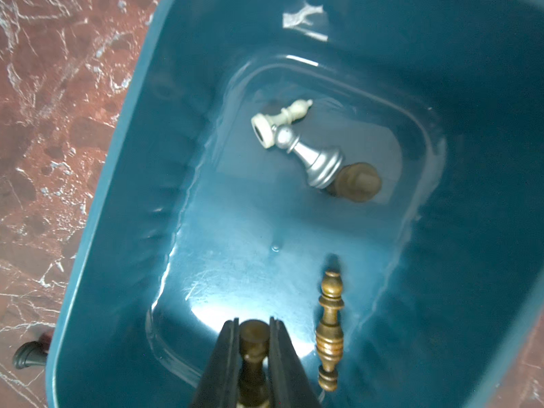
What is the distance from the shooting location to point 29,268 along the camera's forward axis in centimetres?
17.3

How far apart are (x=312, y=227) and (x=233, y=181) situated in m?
0.059

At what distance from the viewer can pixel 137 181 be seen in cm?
10.7

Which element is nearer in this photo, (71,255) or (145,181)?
(145,181)

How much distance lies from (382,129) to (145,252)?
160 mm

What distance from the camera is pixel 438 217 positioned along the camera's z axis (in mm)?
135

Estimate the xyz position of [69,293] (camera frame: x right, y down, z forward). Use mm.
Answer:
(-94, 39, 98)

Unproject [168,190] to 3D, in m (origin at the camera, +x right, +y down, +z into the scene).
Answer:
(-0.064, -0.008, 0.134)

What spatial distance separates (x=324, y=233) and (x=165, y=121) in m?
0.110

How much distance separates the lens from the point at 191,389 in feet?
0.517

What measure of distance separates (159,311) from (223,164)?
0.363 ft

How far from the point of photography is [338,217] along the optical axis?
148 millimetres

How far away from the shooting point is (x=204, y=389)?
0.061 meters

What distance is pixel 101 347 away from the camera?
127mm

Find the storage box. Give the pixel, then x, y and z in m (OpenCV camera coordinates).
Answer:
(107, 247), at (-0.081, 0.020, 0.105)

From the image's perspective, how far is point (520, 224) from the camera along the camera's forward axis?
96mm

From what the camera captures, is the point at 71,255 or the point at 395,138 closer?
the point at 395,138

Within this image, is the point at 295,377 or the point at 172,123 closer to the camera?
the point at 295,377
